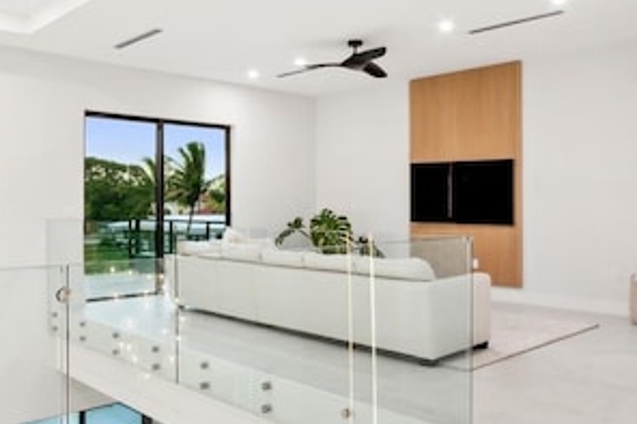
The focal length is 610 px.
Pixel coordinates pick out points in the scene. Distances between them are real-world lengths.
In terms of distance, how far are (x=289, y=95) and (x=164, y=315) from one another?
18.7 feet

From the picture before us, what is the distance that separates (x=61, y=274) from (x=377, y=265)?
2227 millimetres

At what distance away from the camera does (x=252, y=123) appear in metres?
8.78

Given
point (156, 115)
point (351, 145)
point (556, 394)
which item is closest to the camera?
point (556, 394)

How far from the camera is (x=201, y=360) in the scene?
13.5 feet

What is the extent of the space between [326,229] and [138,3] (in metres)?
4.52

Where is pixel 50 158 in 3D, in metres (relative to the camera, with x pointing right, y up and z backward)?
(-3.00, 0.60, -6.51)

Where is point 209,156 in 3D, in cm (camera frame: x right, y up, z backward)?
(-155, 78, -840)

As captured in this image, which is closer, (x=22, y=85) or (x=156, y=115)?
(x=22, y=85)

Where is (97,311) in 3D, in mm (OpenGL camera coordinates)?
(-1576, -700, -4208)

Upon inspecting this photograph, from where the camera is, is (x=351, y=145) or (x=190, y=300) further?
(x=351, y=145)

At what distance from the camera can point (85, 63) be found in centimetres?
686

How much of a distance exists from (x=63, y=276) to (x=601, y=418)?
343 cm

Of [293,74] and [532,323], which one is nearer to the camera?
[532,323]

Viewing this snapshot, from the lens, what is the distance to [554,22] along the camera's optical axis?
5995mm

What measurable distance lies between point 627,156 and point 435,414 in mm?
4838

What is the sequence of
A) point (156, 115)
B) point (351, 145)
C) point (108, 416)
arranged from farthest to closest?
1. point (351, 145)
2. point (156, 115)
3. point (108, 416)

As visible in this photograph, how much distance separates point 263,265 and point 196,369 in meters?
0.85

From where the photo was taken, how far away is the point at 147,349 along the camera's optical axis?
4.38 meters

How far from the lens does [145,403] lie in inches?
183

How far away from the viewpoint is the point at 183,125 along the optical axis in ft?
26.3

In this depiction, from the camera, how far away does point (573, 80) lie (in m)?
7.22

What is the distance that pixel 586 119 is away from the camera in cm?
715
